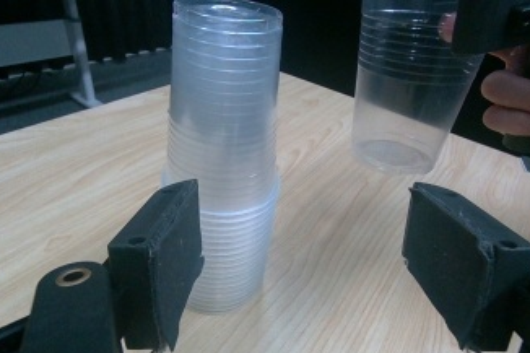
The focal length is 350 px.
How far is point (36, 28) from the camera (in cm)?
141.4
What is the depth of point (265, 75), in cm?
16.4
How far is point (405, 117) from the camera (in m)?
0.177
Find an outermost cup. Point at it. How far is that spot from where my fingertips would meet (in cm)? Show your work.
Where the fingertips would meet: at (301, 219), depth: about 11.4 cm
Outermost cup: at (417, 77), depth: about 16.5 cm
Forward = object depth - fingertip depth = 16.5 - 11.4 = 5.1 cm
Right of the fingertips: about 5.9 cm
Down from the fingertips: about -6.3 cm
Distance = sqrt(forward^2 + right^2 + down^2) = sqrt(5.1^2 + 5.9^2 + (-6.3)^2) = 10.0 cm
